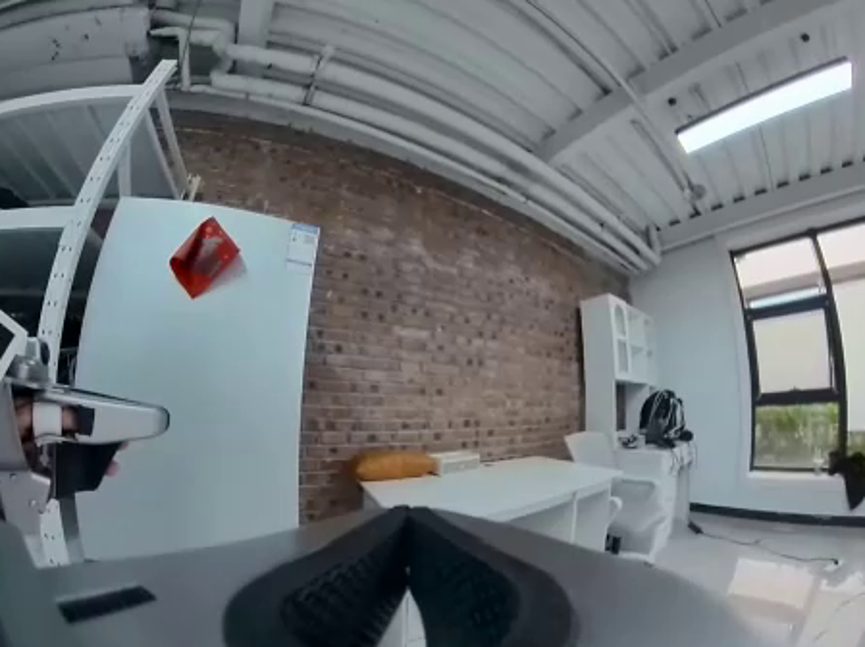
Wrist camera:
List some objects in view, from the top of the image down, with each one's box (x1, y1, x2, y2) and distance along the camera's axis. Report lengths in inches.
- white refrigerator: [73, 198, 318, 558]; 22.0 in
- red plastic bag: [170, 218, 239, 298]; 21.4 in
- white cabinet: [580, 295, 657, 431]; 76.0 in
- black backpack: [640, 389, 694, 447]; 69.0 in
- white chair: [564, 431, 655, 562]; 65.4 in
- white box: [430, 451, 482, 476]; 52.1 in
- orange pillow: [353, 453, 435, 481]; 44.7 in

